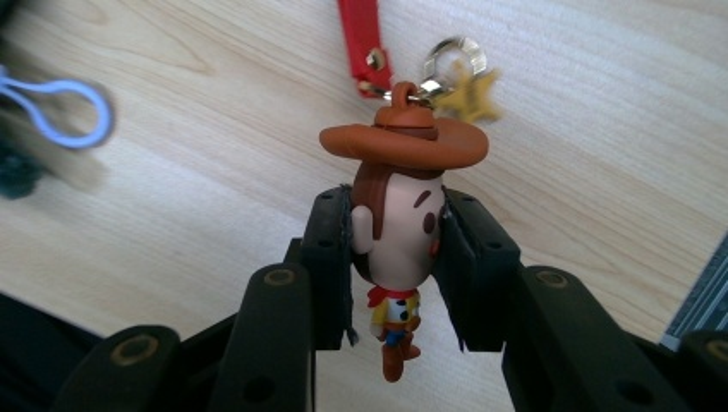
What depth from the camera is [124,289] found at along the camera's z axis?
0.171 metres

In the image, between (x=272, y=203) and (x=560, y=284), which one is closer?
(x=560, y=284)

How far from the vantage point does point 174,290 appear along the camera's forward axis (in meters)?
0.170

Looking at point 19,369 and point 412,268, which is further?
point 19,369

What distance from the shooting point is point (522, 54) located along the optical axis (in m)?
0.150

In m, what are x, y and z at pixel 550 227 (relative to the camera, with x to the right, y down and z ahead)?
(0.080, 0.009, 0.159)

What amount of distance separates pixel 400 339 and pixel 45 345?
0.606ft

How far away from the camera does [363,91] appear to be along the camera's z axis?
0.154 meters

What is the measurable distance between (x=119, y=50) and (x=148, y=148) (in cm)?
4.2

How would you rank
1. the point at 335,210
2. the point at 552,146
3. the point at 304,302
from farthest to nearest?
the point at 552,146
the point at 335,210
the point at 304,302

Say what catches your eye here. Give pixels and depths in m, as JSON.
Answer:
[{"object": "small cowboy figure keychain", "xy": [399, 232], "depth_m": 0.089}, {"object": "red strap", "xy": [359, 35], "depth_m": 0.139}, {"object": "gold star", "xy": [471, 95], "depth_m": 0.153}]

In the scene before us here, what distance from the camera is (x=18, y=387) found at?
180mm

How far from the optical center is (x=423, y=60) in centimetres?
15.2

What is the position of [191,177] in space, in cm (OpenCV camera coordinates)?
(-7.5, -1.2, 16.3)

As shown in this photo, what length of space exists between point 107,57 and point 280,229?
0.103 meters

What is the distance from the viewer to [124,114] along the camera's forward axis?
0.526 ft

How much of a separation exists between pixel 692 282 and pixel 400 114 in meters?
0.162

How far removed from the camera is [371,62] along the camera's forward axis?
143mm
